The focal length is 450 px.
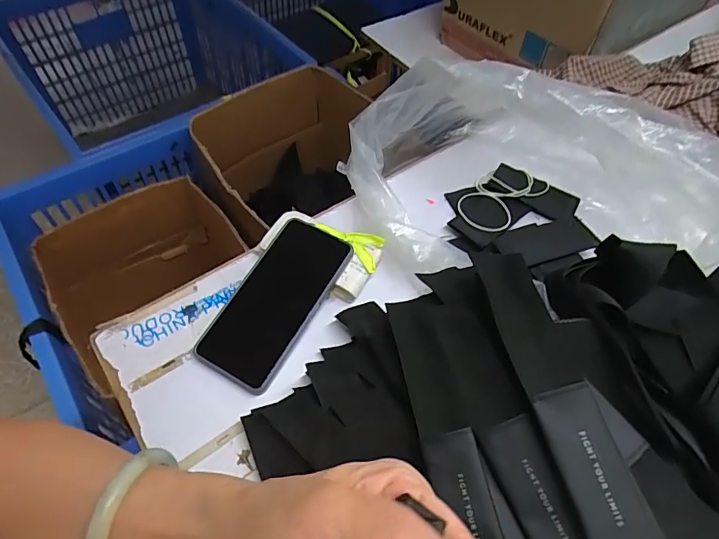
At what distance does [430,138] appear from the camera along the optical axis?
58.1 centimetres

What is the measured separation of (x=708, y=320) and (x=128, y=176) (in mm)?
1046

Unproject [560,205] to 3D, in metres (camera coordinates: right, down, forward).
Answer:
(0.234, -0.074, 0.528)

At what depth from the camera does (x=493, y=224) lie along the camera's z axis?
504 mm

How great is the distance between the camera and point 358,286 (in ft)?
1.493

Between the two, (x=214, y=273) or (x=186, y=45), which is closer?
(x=214, y=273)

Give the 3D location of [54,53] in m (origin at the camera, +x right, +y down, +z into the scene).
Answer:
(-0.902, -0.639, 1.344)

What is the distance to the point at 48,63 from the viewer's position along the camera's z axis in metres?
1.356

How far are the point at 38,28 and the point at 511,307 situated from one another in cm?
156.5

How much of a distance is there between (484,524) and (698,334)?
236mm

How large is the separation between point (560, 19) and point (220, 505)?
4.054ft

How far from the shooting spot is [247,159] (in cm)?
121.0

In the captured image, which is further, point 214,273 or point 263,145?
point 263,145

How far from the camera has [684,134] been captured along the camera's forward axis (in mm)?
439

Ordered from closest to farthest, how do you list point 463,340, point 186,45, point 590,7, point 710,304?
point 463,340 < point 710,304 < point 590,7 < point 186,45

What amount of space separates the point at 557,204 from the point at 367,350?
305mm

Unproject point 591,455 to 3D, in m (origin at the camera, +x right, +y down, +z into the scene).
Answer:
(0.139, 0.112, 0.273)

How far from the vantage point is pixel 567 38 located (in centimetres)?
115.3

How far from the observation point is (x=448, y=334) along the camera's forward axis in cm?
34.2

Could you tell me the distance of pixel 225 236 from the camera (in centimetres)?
112.3

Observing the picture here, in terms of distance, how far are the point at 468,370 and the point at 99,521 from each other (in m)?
0.231

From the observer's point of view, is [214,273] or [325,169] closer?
[214,273]

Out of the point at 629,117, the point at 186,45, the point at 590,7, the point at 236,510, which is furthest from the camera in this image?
the point at 186,45
